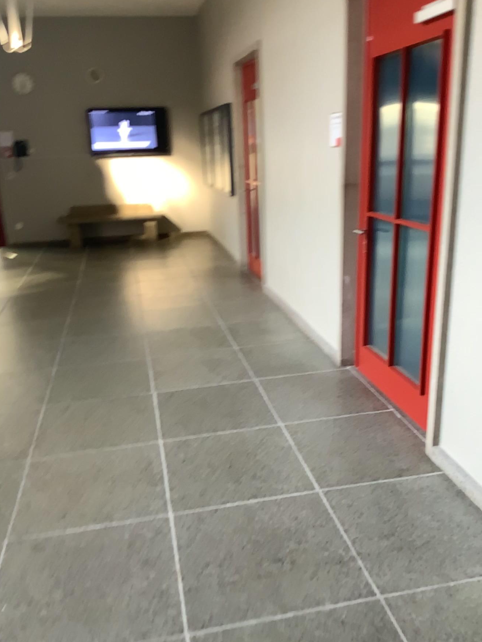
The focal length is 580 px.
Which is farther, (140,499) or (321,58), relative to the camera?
(321,58)

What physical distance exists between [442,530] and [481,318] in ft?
2.92

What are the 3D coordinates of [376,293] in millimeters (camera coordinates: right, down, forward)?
(932, -184, 3972)

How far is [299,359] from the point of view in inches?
169

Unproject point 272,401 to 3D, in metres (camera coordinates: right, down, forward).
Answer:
(0.20, 0.50, 3.65)

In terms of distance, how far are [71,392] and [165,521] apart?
1.65 m

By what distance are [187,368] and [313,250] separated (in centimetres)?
130

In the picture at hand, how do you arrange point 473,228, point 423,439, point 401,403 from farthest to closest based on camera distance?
point 401,403
point 423,439
point 473,228

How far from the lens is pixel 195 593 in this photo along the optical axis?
2.12 meters

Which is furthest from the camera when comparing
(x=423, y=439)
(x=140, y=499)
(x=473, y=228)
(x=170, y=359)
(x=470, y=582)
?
(x=170, y=359)

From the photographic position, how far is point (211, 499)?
2667 millimetres

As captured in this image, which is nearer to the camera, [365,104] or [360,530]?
[360,530]

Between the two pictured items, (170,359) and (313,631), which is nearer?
(313,631)

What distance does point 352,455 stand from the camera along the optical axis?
297 cm

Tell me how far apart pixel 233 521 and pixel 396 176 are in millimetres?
2502

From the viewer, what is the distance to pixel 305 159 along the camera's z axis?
4.45 metres

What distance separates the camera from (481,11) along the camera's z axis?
225 centimetres

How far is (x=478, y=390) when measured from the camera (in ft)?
8.09

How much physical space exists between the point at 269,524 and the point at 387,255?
2.25 m

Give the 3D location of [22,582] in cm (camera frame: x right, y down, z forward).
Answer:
(-83, 100, 221)

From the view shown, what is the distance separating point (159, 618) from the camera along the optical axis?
202 cm

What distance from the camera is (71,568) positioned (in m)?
2.27

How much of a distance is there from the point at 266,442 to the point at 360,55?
228cm
